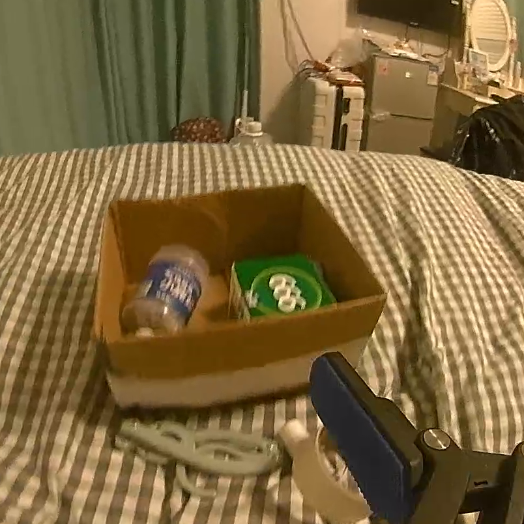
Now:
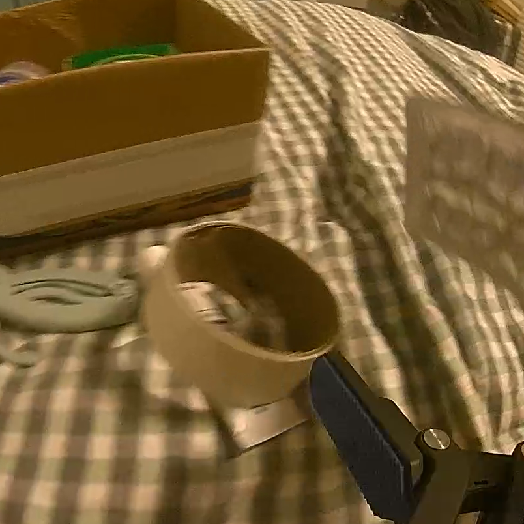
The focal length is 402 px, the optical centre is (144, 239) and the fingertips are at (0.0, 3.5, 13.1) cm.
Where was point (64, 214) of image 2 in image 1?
[231, 395]
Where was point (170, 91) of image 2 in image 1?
[320, 331]
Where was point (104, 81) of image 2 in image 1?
[283, 329]
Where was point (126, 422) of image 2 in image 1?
out of view
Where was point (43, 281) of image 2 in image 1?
[214, 440]
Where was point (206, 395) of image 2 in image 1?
[323, 516]
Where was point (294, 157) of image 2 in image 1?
[383, 339]
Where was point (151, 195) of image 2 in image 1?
[289, 383]
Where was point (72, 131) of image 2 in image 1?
[254, 355]
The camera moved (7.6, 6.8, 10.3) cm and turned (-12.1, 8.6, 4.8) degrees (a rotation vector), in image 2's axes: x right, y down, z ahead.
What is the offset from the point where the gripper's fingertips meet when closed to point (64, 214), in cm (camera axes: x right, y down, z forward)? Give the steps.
Match in image 1: (231, 395)
Lens distortion: too large to triangulate
Depth ≈ 22.1 cm
Right of the camera = (x - centre x) * depth / focal length = (64 - 144) * 22.1 / 402 = -4.4 cm
Down from the camera = (y - centre y) * depth / focal length = (214 - 239) * 22.1 / 402 = -1.4 cm
Offset = (right, down, depth) - fingertips = (-4.4, -1.4, 22.1) - (0.0, 3.5, 13.1) = (-4.4, -4.9, 9.0) cm
Between the fingers? no
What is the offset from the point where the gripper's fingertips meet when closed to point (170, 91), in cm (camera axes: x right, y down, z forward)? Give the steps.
Match in image 1: (320, 331)
Lens distortion: too large to triangulate
Depth ≈ 18.4 cm
Right of the camera ≈ 1.2 cm
Down from the camera ≈ -7.1 cm
Offset = (right, down, depth) - fingertips = (1.2, -7.1, 18.4) - (0.0, 3.5, 13.1) = (1.2, -10.6, 5.3) cm
Between the fingers? no
